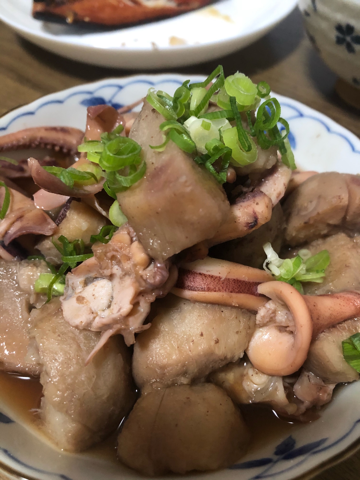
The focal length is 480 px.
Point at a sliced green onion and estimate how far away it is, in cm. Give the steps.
Pixel: (296, 266)
Edges: (263, 264), (325, 268)
Size in the image = sqrt((325 - 263)^2 + (268 - 264)^2) = 62 px
Physical size ≈ 2.2 cm
Depth = focal length * physical size / size in the image = 480 * 2.2 / 62 = 17.0 cm
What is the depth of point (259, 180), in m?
0.160
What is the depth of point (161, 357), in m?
0.151
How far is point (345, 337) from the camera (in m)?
0.156
